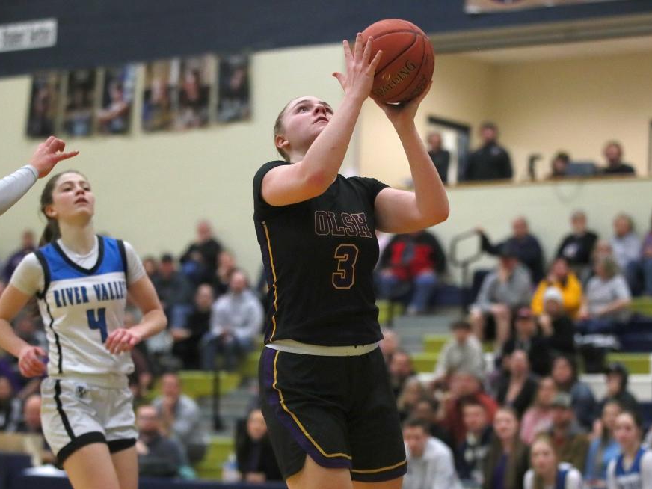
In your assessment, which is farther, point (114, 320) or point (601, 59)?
point (601, 59)

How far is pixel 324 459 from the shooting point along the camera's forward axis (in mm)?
4008

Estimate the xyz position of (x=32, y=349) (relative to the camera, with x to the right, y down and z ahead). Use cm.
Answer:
(-134, 48, 540)

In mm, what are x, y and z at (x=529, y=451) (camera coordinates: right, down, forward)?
(1641, 1678, 9507)

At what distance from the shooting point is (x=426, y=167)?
429 centimetres

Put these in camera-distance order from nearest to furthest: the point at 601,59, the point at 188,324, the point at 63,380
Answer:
the point at 63,380
the point at 188,324
the point at 601,59

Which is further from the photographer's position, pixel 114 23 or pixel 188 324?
pixel 114 23

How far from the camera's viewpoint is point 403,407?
11149 mm

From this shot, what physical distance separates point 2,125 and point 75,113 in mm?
1488

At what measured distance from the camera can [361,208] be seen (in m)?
4.39

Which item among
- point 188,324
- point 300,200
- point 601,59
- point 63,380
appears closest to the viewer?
point 300,200

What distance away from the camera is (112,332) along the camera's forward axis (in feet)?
17.6

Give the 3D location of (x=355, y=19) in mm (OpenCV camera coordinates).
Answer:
(424, -3233, 16887)

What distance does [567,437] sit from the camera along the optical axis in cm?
997

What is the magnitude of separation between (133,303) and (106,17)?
14.0m

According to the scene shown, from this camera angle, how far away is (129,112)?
18.5m

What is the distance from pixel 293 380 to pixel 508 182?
474 inches

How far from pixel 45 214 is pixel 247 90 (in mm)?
12013

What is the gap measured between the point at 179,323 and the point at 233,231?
7.99 feet

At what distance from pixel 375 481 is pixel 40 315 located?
2.18 m

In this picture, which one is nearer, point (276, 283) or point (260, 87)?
point (276, 283)

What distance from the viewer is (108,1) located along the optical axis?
1910 cm

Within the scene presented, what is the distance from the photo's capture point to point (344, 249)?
419 centimetres
